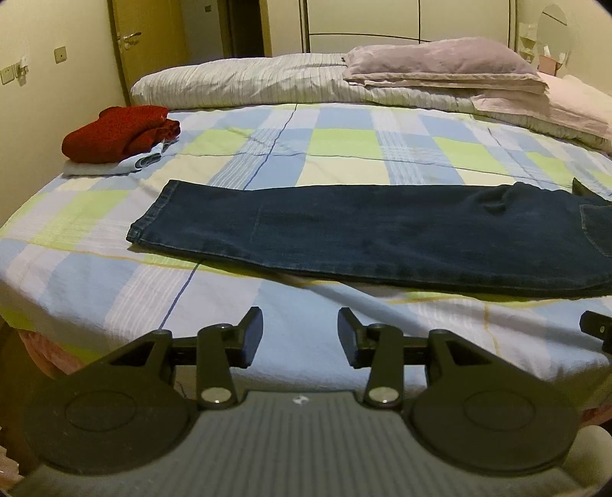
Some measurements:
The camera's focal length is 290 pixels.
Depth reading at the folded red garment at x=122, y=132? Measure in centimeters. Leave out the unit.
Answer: 53.6
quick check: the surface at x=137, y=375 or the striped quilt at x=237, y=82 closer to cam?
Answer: surface at x=137, y=375
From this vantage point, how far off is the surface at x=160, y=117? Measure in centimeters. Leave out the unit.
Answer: 60.5
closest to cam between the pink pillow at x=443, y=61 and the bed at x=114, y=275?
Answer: bed
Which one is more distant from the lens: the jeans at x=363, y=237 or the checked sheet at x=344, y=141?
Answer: checked sheet
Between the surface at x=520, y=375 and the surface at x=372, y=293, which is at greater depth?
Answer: surface at x=372, y=293
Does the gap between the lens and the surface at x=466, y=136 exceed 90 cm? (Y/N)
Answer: N
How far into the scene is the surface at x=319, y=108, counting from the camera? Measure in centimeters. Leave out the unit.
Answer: 77.0
